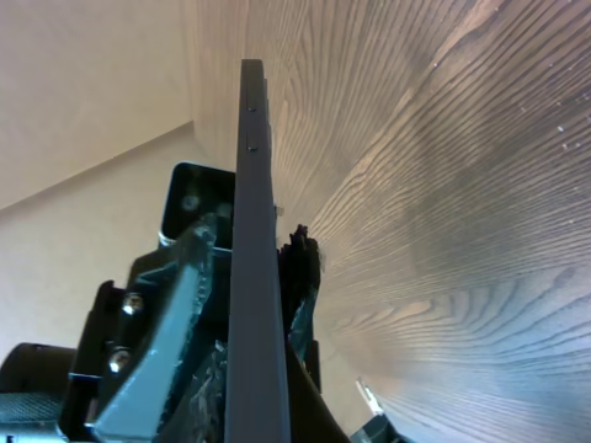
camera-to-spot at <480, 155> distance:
0.288 m
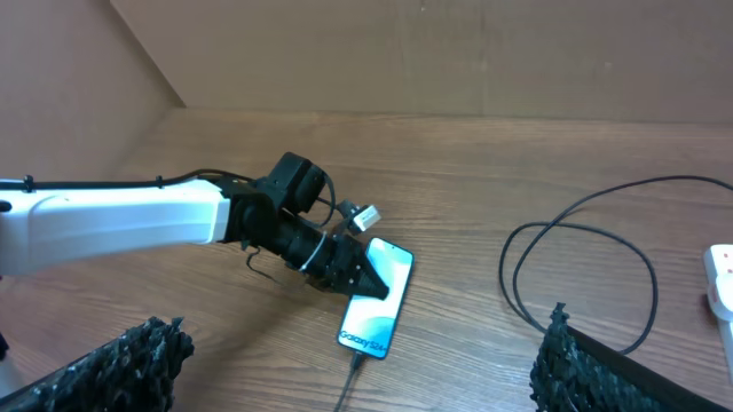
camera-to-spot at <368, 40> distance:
0.704 m
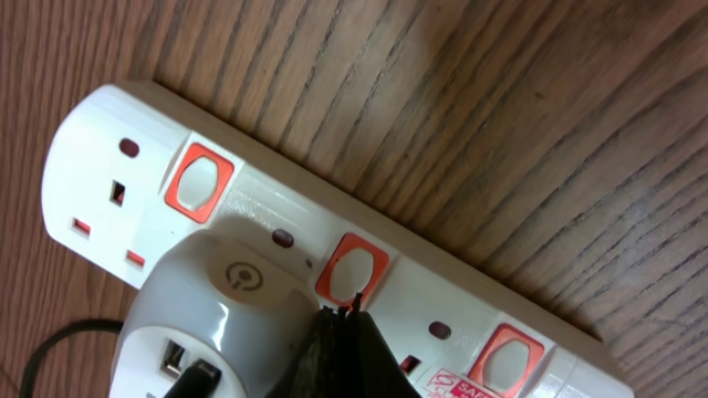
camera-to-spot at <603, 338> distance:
0.122 m
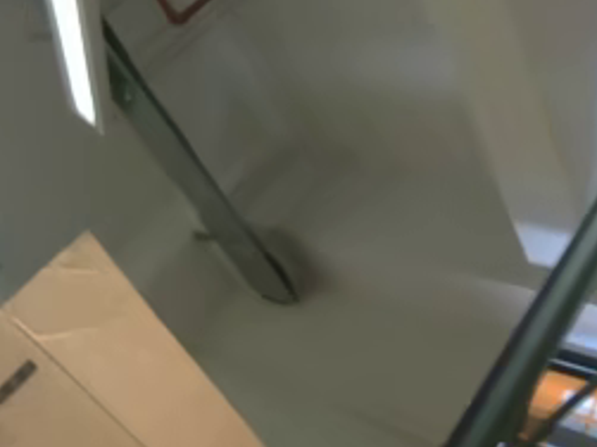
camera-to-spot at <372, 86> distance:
3.597 m
